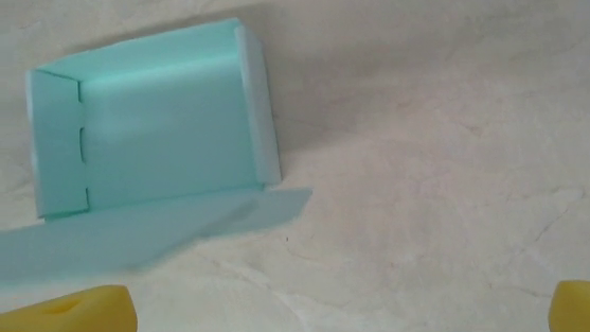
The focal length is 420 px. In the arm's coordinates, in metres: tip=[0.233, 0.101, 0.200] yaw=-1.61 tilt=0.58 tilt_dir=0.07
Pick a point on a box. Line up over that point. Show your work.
Box: at (159, 120)
Spot straight below the gripper: (359, 233)
Error right in the picture ≈ -0.145 m
Error up in the picture ≈ 0.081 m
Picture right, in the arm's axes = (cos(yaw), sin(yaw)) = (cos(-1.61), sin(-1.61)) = (-0.039, -0.999)
Picture up, in the arm's axes = (-sin(yaw), cos(yaw)) = (0.999, -0.039)
Move = error right × picture right + error up × picture up = -0.145 × (-0.039, -0.999) + 0.081 × (0.999, -0.039) = (0.087, 0.142) m
Goal = tip + move = (0.233, 0.101) + (0.087, 0.142) = (0.320, 0.243) m
Distance to move = √(0.087² + 0.142²) = 0.167 m
Lined up to begin with (within 0.02 m)? 0.167 ≥ 0.02, so no
